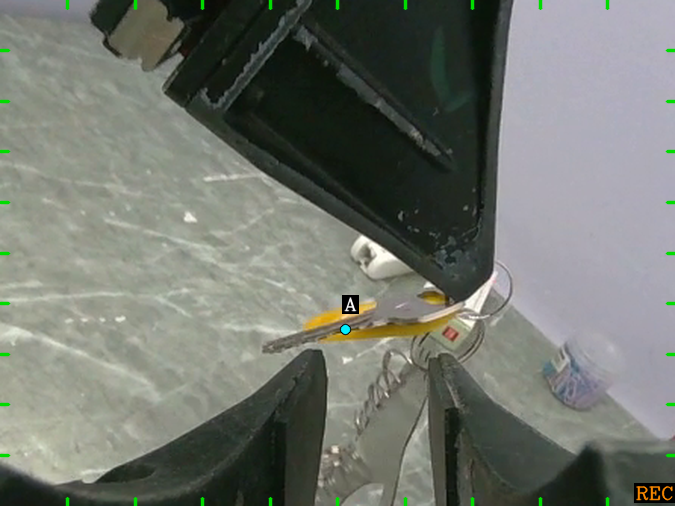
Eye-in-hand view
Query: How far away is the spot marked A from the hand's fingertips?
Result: approx. 20mm
